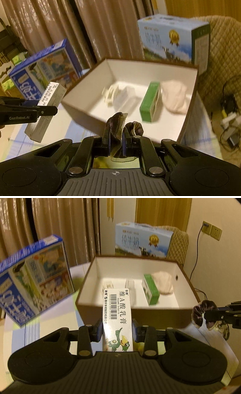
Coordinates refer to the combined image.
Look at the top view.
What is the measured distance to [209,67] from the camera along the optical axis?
21.14 inches

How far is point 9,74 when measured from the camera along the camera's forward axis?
41.7 centimetres

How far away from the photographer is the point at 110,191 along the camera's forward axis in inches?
1.74

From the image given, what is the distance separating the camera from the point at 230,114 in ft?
1.883

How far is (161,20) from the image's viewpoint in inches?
17.10

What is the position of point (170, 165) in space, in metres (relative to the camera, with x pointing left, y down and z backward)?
(-0.028, 0.038, -0.067)

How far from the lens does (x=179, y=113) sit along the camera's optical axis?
1.228ft

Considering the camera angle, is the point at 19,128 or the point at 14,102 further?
the point at 19,128

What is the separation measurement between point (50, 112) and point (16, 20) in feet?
6.852

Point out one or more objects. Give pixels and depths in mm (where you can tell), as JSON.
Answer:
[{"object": "cardboard box", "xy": [83, 116], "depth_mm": 333}, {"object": "dark purple scrunchie", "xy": [118, 127]}]

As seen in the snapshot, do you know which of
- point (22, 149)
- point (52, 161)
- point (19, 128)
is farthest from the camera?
point (19, 128)

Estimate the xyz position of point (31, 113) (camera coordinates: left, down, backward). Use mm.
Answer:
(134, 24, -175)

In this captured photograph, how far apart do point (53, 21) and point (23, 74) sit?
51.05 inches

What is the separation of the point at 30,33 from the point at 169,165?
2.078m

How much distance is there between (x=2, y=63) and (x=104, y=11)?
1465 mm

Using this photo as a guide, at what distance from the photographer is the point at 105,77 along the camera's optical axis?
1.750 feet

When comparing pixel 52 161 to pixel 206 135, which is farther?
pixel 206 135

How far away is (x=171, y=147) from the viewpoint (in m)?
0.077
